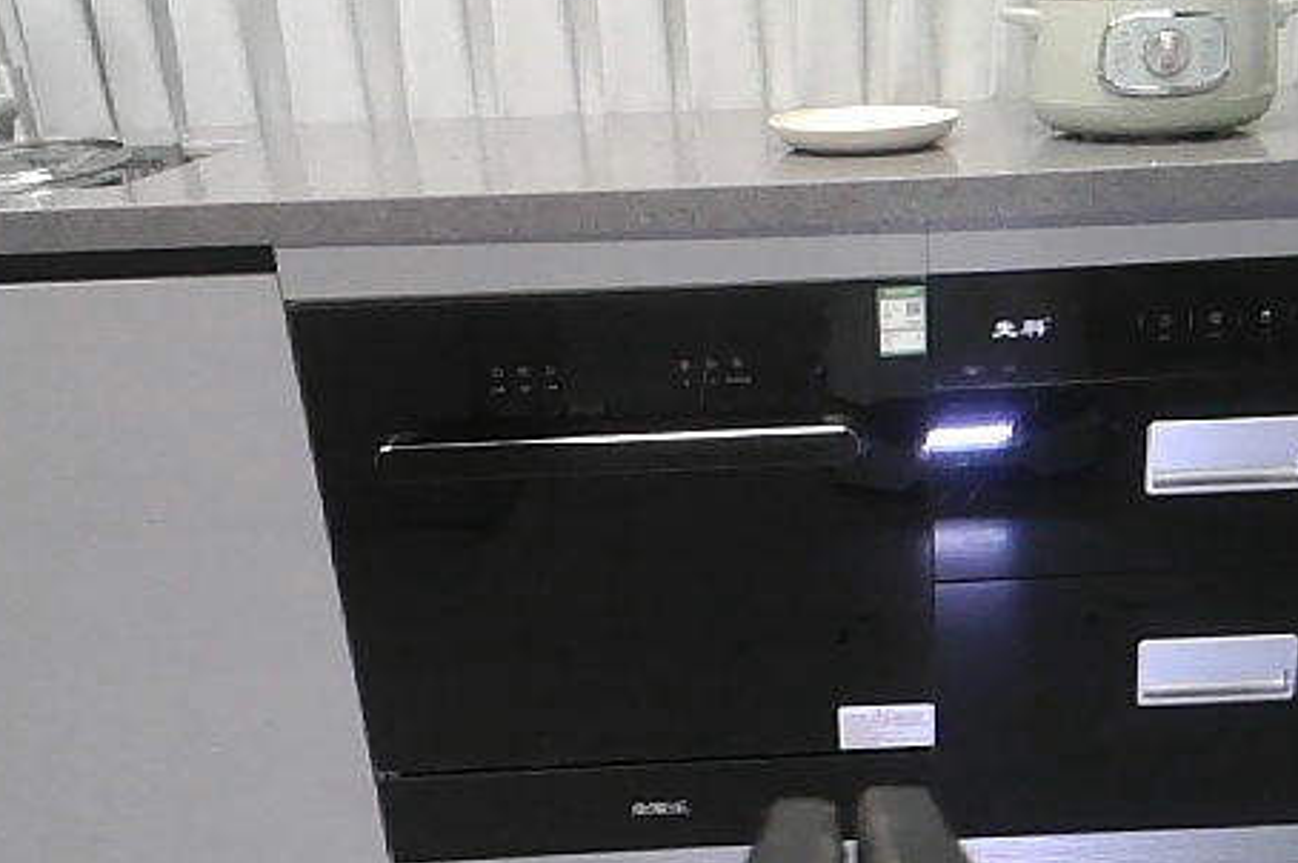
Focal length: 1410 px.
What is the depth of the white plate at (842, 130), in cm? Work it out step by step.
True size ≈ 17.3 cm
Edges: (773, 130), (950, 130)
Size in pixels = 950 − 773 = 177 px
Depth = focal length × true size / size in pixels = 1410 × 17.3 / 177 = 137.8 cm
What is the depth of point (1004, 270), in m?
1.284
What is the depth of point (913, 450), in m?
1.349
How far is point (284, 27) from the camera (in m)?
1.777
